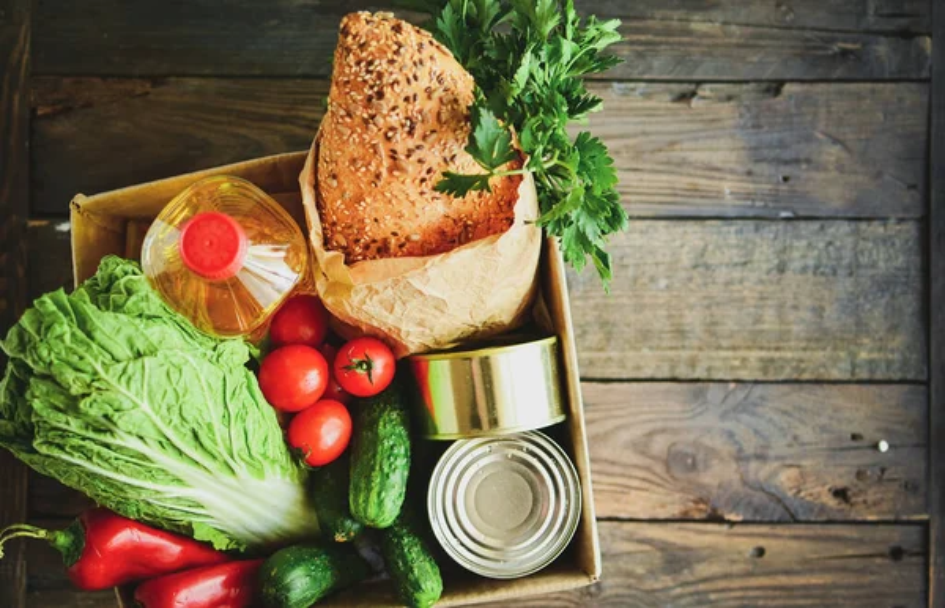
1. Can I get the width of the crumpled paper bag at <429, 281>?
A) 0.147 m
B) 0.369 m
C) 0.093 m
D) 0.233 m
A
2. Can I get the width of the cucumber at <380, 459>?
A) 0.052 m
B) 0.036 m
B
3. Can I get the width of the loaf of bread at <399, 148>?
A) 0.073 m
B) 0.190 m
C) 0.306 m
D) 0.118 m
D
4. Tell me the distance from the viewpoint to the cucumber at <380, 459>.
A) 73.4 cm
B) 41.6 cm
A
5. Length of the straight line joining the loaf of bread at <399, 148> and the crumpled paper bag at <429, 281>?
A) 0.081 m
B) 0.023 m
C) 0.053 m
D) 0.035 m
A
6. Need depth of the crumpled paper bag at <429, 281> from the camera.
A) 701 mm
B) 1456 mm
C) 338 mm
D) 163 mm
A
